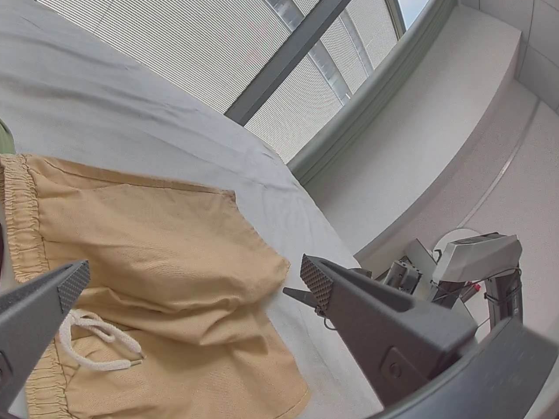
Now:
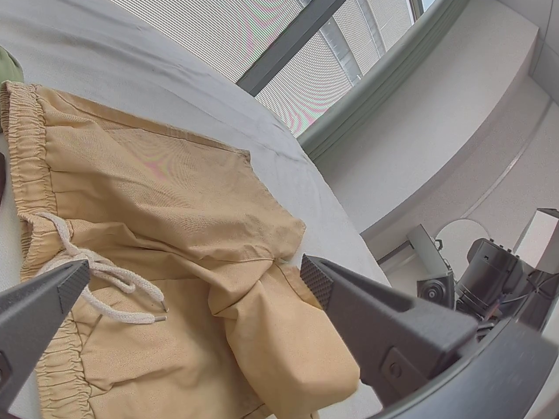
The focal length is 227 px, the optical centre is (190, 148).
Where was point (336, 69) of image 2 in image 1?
[325, 89]
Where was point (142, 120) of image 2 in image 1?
[126, 175]
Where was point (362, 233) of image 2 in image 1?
[356, 254]
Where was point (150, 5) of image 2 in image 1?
[140, 39]
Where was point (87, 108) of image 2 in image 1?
[75, 170]
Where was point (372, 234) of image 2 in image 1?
[367, 253]
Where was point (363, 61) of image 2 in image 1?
[351, 80]
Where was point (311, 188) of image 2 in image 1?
[301, 216]
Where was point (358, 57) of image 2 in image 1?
[346, 76]
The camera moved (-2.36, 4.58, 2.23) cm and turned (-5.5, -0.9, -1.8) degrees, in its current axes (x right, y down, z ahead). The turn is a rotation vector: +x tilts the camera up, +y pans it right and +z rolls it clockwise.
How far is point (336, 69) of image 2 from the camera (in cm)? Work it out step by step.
Same point in image 1: (325, 89)
Lens distortion: too large to triangulate
Estimated depth ≈ 144.7 cm
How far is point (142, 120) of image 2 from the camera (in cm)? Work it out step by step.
Same point in image 1: (126, 175)
Lens distortion: small
Corrected for the turn = (126, 175) rotated by (5.5, 0.9, 1.8) degrees = (130, 151)
Parallax in y = 151 - 120 = 31 px
Pixels from centre = 151 - 148 = 3 px
Depth = (focal length * move down - pixels from centre * move ahead) / parallax = (227 * 4.58 - 3 * 2.23) / 31 = (1039.66 - 6.69) / 31 = 1032.97 / 31 = 33.3 cm
